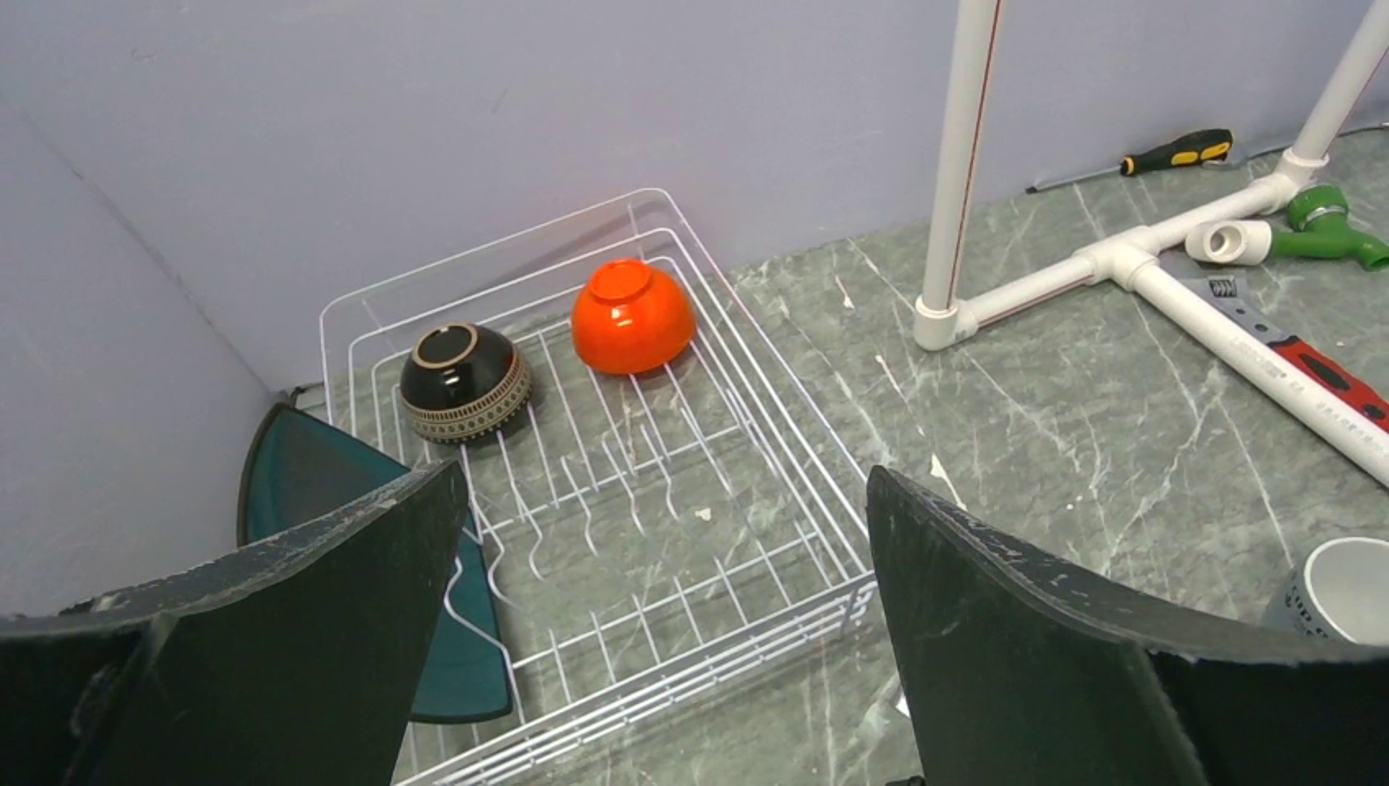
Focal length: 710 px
Input: If the dark brown bowl seen at (466, 375) slid sideways at a constant speed, which way, right or left, would get it out of the photo later?
Output: Right.
Input: To move the dark brown bowl seen at (466, 375) toward the frame edge it is already nearest, should the wrist yaw left or right?
Output: Right.
